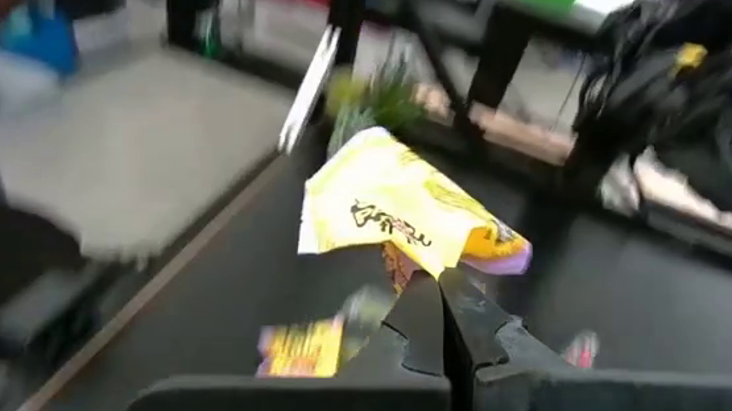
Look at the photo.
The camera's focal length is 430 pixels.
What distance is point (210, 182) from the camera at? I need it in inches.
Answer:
65.4 in from the camera.
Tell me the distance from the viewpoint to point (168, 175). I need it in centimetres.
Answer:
164.6 cm from the camera.
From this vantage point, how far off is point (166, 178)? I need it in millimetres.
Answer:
Point (166, 178) sits about 1638 mm away.
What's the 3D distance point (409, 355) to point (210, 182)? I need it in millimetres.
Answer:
Roughly 1710 mm.
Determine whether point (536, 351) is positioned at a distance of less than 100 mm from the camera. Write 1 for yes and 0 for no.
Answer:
1
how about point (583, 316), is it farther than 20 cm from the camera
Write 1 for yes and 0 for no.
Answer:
1
